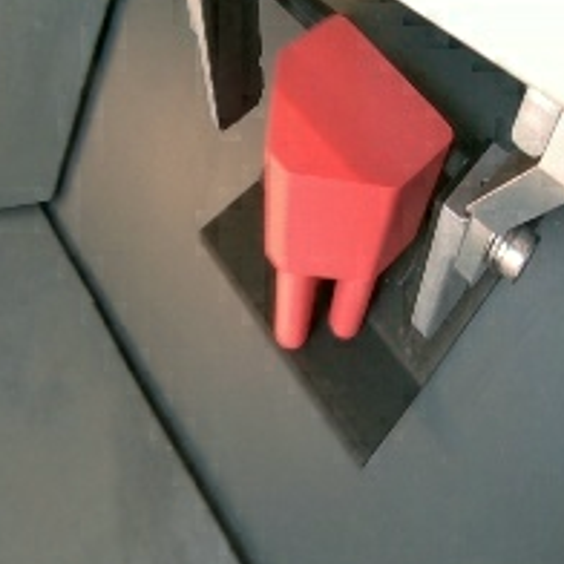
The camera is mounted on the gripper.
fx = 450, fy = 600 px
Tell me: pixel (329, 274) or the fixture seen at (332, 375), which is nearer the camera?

pixel (329, 274)

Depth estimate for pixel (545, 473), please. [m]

0.187 m

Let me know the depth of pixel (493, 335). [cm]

19.3 cm

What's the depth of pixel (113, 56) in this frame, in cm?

31.7 cm

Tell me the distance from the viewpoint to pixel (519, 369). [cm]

18.9 cm

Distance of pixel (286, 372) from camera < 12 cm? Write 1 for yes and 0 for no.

0

